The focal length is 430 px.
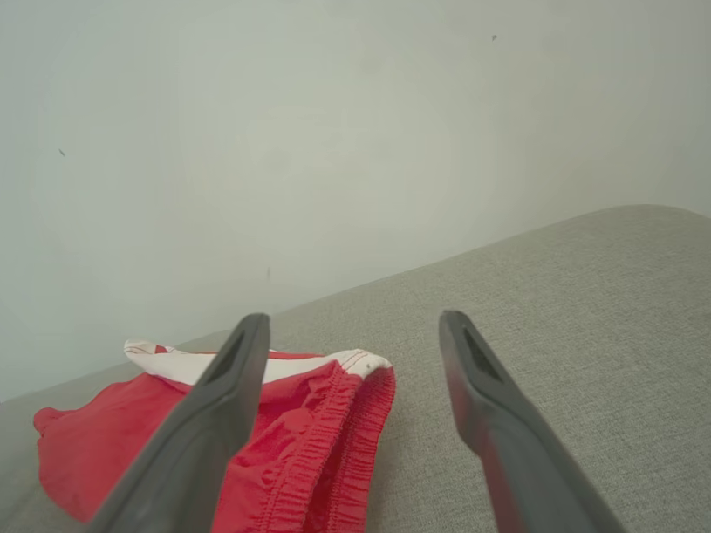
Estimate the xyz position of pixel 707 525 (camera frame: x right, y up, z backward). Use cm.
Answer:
(14.4, -10.5, -15.3)

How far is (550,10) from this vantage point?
54.7 cm

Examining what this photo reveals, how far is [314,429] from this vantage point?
194 mm

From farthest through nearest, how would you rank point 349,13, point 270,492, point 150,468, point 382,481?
point 349,13 > point 382,481 > point 270,492 > point 150,468

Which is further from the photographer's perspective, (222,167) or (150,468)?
(222,167)

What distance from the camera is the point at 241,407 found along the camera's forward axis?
86mm

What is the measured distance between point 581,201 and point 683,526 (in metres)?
0.539

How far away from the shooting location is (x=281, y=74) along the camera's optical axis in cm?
57.1

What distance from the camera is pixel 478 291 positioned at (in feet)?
1.216

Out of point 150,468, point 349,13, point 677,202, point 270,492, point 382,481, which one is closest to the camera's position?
point 150,468

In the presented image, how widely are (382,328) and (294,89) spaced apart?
1.202 feet

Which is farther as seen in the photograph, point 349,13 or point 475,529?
point 349,13

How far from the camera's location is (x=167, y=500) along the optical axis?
0.061 m

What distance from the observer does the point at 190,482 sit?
66 mm

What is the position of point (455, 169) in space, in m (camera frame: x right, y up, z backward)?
(0.140, 0.134, -0.605)

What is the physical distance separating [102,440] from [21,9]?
55.5 centimetres

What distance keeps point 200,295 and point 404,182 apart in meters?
0.348

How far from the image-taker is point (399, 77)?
0.572 metres

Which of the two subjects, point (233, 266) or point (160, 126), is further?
point (233, 266)

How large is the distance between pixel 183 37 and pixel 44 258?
1.226ft

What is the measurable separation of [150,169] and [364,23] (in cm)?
33.8

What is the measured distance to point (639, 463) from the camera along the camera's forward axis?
18.6cm

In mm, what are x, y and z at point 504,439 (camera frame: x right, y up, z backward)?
(26, -30, -70)
